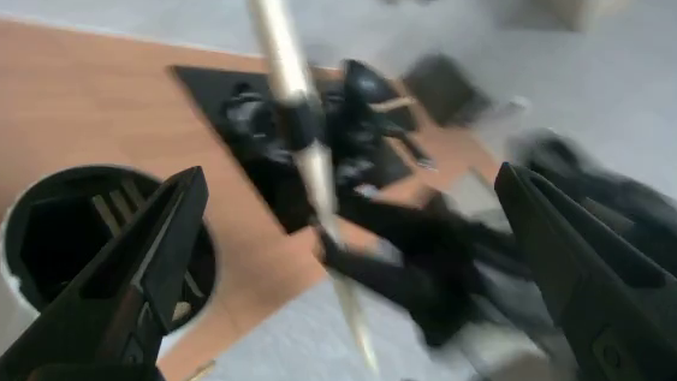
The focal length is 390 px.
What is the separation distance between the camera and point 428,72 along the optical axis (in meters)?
1.554

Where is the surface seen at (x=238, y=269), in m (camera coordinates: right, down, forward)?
(-0.154, 0.123, 0.600)

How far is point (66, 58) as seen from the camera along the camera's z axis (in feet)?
1.993

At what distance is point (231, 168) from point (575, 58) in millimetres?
1402

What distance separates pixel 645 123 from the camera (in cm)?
142.7

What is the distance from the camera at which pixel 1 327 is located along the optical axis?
22.4 centimetres

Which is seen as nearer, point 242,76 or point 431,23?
point 242,76

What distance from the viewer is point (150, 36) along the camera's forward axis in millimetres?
770

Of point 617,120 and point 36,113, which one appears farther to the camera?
point 617,120

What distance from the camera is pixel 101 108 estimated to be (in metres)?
0.597

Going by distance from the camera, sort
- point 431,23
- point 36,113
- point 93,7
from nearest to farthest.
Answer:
1. point 36,113
2. point 93,7
3. point 431,23

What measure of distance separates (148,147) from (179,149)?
58 millimetres

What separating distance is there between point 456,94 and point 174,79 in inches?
43.93

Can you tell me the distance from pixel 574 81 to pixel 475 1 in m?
0.503

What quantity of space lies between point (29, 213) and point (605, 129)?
1770 mm

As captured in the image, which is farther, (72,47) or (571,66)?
(571,66)

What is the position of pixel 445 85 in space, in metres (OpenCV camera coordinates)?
(0.418, -0.408, 1.549)

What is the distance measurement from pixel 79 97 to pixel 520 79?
1.556m

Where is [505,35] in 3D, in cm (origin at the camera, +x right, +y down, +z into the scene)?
(66.7, -61.9, 158.3)

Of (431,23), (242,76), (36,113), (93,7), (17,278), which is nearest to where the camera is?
(17,278)

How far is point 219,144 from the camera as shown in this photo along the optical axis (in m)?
0.749

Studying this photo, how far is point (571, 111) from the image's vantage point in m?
1.582

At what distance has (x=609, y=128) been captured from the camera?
1493 mm
